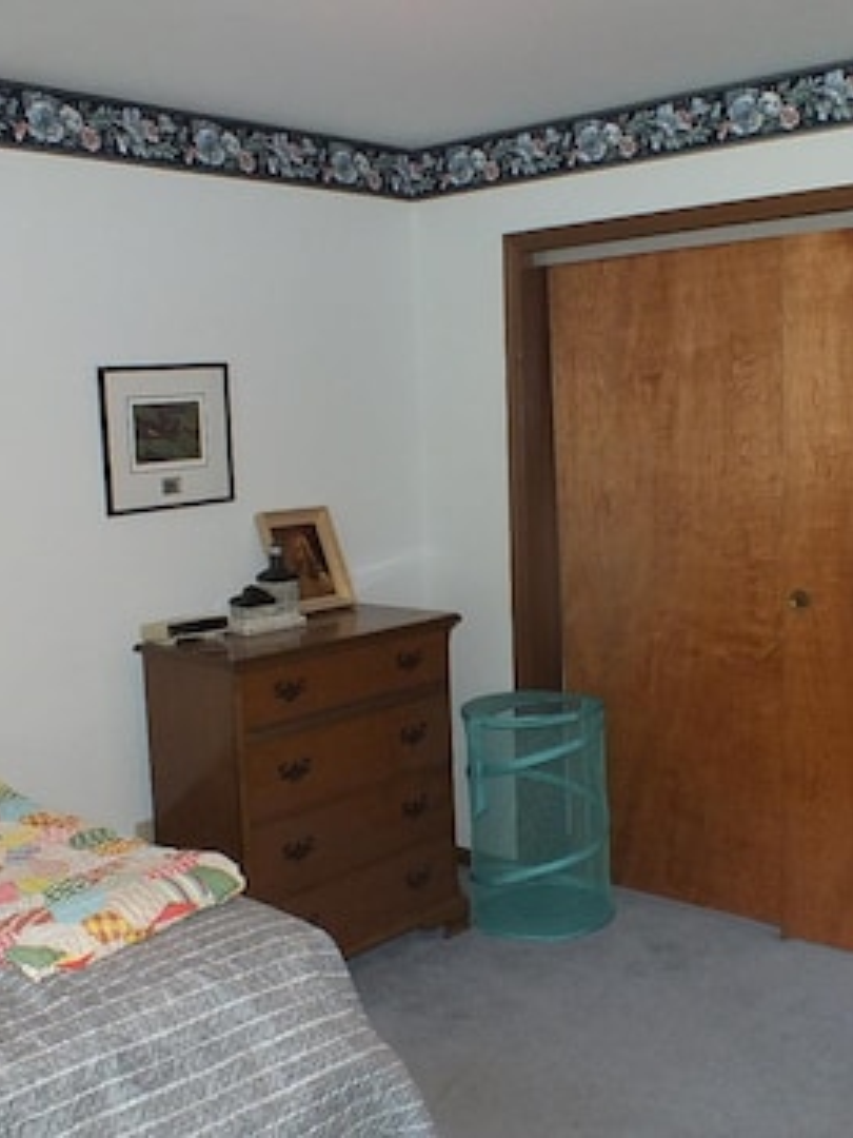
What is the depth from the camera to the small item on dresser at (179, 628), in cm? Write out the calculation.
Edge pixels: (140, 634), (227, 625)
Physical size across the line of sight: about 23.5 cm
Size in the image = sqrt((227 - 140)^2 + (634 - 625)^2) = 87 px
Focal length: about 1280 px
Distance from the camera = focal length * physical size / size in the image = 1280 * 23.5 / 87 = 345.7 cm
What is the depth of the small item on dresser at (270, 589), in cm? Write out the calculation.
Edge pixels: (269, 546), (269, 633)
Physical size across the line of sight: about 23.7 cm
Size in the image = 633 - 546 = 87 px
Distance from the camera = focal length * physical size / size in the image = 1280 * 23.7 / 87 = 348.7 cm
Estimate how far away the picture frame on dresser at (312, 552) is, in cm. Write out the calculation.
Edge pixels: (288, 508), (321, 612)
Physical size across the line of sight: about 32.6 cm
Size in the image = sqrt((321 - 288)^2 + (612 - 508)^2) = 109 px
Distance from the camera = focal length * physical size / size in the image = 1280 * 32.6 / 109 = 382.8 cm
